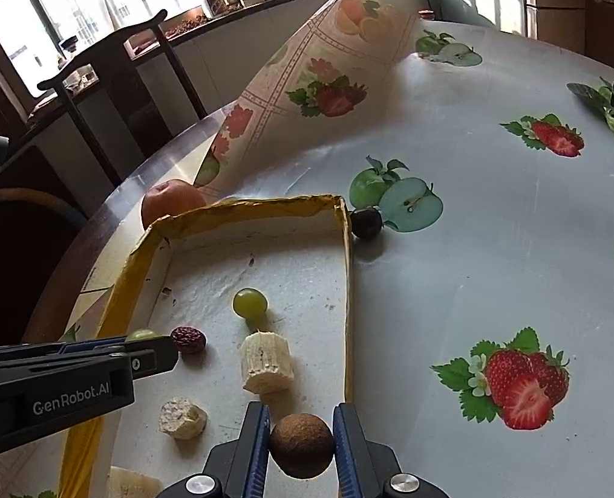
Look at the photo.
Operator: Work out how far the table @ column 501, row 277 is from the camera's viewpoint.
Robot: 258 millimeters
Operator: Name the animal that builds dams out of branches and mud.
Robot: The beaver
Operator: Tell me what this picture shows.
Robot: A gripper holds a brown ball-shaped item over a white box with yellow edges containing banana-like chunks, a green grape and a wrinkled dark red fruit, on a table with a fruit-print cloth and a dark wooden chair behind it.
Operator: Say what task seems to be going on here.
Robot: A gripper seems to be picking up or placing a brown round item at a shallow box that holds pieces of fruit.
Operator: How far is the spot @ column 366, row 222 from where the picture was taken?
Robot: 307 millimeters
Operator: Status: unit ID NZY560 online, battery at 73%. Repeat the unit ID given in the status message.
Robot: The unit ID is NZY560.
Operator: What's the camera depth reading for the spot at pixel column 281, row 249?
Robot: 330 millimeters
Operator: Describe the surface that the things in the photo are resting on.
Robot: They are on a round table covered with a pale, fruit-patterned tablecloth.
